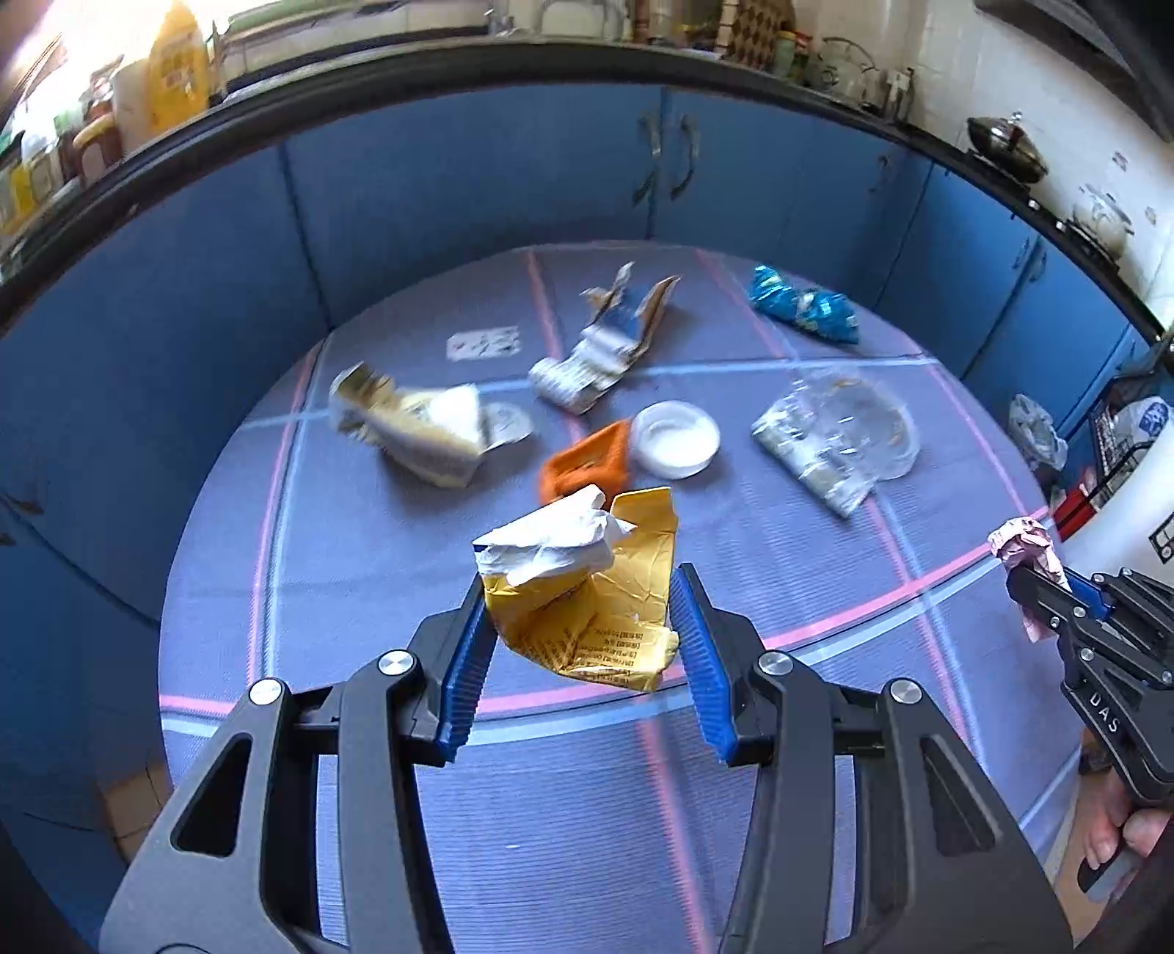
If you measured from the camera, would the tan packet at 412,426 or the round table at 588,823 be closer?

the round table

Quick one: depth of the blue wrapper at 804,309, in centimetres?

approx. 28.6cm

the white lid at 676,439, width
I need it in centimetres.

approx. 4.6cm

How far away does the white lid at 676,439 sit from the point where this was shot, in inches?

approx. 8.8in

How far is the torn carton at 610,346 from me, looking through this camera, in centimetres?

approx. 24.5cm

